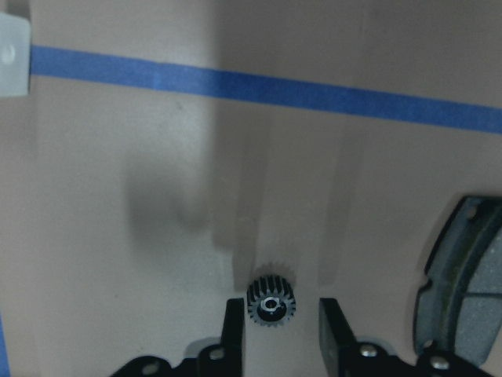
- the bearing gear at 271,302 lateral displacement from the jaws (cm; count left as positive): 0.4
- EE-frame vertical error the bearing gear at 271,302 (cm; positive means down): -0.6
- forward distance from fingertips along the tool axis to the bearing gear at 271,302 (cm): 0.6
